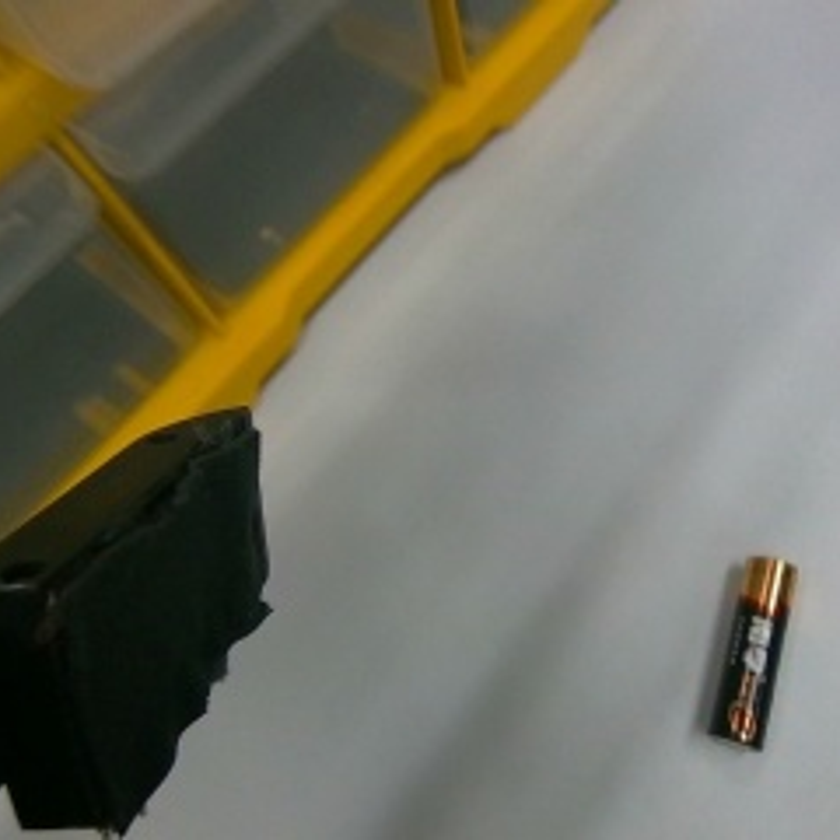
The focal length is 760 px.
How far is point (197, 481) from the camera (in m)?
0.08
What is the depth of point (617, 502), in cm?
22.8
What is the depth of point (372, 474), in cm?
23.5
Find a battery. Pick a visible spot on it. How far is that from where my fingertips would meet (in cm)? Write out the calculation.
Where the fingertips would meet: at (600, 471), depth: about 11.4 cm
Battery: at (768, 575), depth: about 21.0 cm
Ahead = object depth - fingertip depth = 21.0 - 11.4 = 9.6 cm
Right of the fingertips: about 5.5 cm
Down from the fingertips: about 3.5 cm
Straight-line distance = sqrt(ahead^2 + right^2 + down^2) = sqrt(9.6^2 + 5.5^2 + 3.5^2) = 11.6 cm
